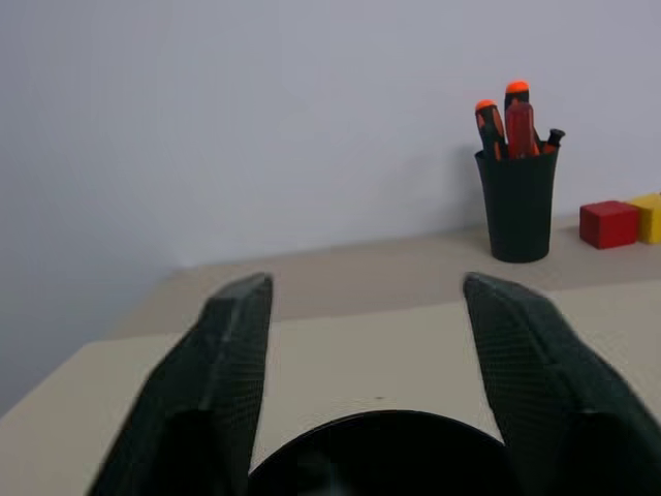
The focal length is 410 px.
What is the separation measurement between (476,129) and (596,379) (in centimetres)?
53.2

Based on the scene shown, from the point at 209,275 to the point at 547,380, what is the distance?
594mm

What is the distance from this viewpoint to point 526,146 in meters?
0.42

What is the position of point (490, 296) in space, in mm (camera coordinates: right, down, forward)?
(33, 10, 85)

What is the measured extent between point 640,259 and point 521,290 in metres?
0.44

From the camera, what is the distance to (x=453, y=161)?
21.79 inches

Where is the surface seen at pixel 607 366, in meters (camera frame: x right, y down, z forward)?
(0.044, 0.019, 0.065)

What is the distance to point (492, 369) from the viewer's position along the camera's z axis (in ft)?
0.28

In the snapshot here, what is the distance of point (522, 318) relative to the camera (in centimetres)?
7.1

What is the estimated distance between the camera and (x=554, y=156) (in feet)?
1.41

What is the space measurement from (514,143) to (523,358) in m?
0.41

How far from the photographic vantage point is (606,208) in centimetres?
46.3

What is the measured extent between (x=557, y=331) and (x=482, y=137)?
42.3 centimetres

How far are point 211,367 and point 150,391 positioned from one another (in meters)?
0.01

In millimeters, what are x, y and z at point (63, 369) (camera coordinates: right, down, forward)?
(-286, 128, 432)

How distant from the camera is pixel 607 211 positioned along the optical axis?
45.7 cm

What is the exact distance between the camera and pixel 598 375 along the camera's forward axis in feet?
0.20

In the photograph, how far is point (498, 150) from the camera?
43.9 centimetres
